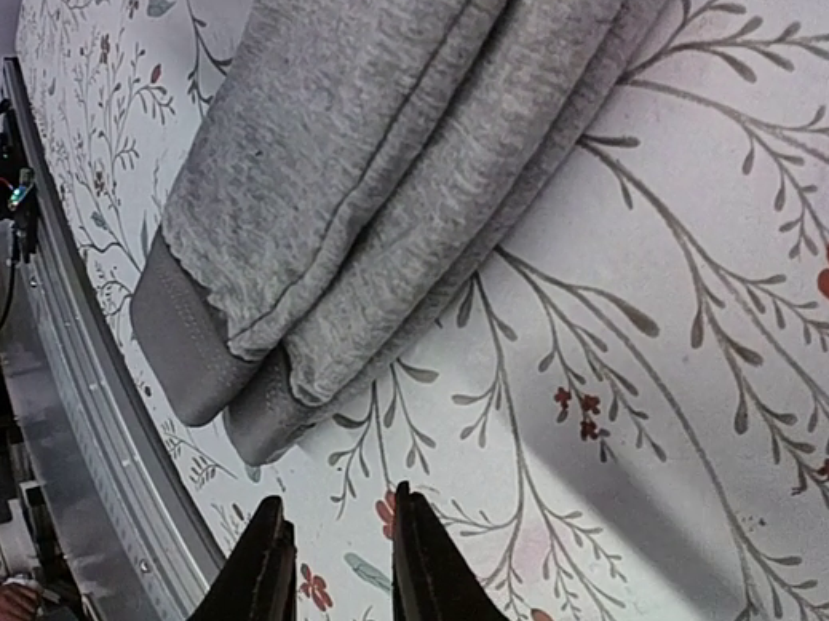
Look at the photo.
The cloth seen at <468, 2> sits 9.2 centimetres from the gripper's fingertips.
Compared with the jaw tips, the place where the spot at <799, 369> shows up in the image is higher.
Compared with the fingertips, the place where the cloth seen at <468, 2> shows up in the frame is higher.
